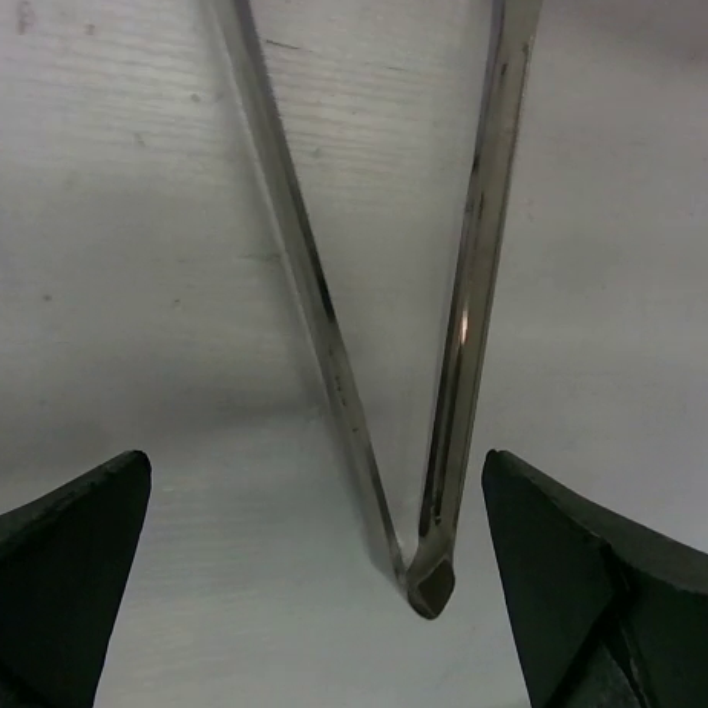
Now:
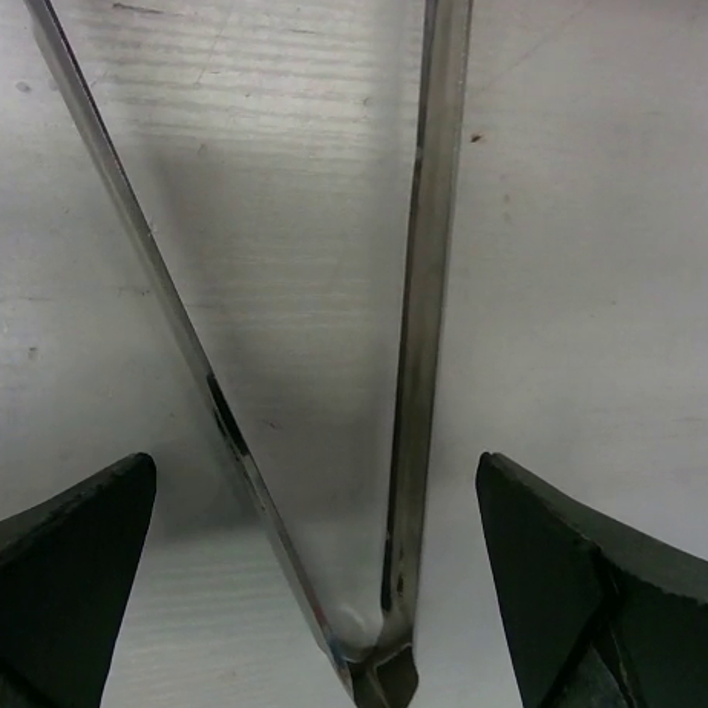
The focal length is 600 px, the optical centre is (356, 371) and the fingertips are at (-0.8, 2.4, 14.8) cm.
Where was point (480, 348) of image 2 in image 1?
[506, 319]
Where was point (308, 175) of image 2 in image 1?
[391, 176]
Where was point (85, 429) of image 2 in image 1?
[208, 367]
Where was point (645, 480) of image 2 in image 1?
[623, 433]
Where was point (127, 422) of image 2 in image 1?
[241, 362]
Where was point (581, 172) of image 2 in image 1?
[588, 183]
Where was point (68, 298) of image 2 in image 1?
[208, 261]
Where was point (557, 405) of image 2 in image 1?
[558, 368]
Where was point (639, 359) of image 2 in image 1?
[621, 334]
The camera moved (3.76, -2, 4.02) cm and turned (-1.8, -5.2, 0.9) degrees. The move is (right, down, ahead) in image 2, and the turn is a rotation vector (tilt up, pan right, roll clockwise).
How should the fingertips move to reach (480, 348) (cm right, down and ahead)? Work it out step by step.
Same point in image 1: (506, 319)
Lens distortion: small
Without the rotation = (506, 319) rotated by (1.8, 5.2, -0.9) degrees = (565, 295)
Parallax in x = 565 − 480 = 85 px
Pixels from centre = 565 − 356 = 209 px
Depth = (focal length × move right − pixels from centre × move ahead) ÷ parallax = (600 × 3.76 − 209 × 4.02) ÷ 85 = (2256 − 840.18) ÷ 85 = 1415.82 ÷ 85 = 16.7 cm
Right of the camera = (x − centre x) × depth ÷ focal length = (480 − 356) × 16.7 ÷ 600 = 3.5 cm
Down from the camera = (y − centre y) × depth ÷ focal length = (348 − 371) × 16.7 ÷ 600 = -0.6 cm
From the fingertips = (right, down, depth) − fingertips = (3.5, -0.6, 16.7) − (-0.8, 2.4, 14.8) = (4.3, -3.0, 1.9) cm
Between the fingers? no
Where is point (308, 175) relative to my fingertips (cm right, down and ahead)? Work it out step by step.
Same point in image 1: (391, 176)
Lens distortion: small
Without the rotation = (391, 176) rotated by (1.8, 5.2, -0.9) degrees = (443, 152)
Parallax in x = 443 − 308 = 135 px
Pixels from centre = 443 − 356 = 87 px
Depth = (focal length × move right − pixels from centre × move ahead) ÷ parallax = (600 × 3.76 − 87 × 4.02) ÷ 135 = (2256 − 349.74) ÷ 135 = 1906.26 ÷ 135 = 14.1 cm
Right of the camera = (x − centre x) × depth ÷ focal length = (308 − 356) × 14.1 ÷ 600 = -1.1 cm
Down from the camera = (y − centre y) × depth ÷ focal length = (175 − 371) × 14.1 ÷ 600 = -4.6 cm
From the fingertips = (right, down, depth) − fingertips = (-1.1, -4.6, 14.1) − (-0.8, 2.4, 14.8) = (-0.3, -7.0, -0.7) cm
Between the fingers? no
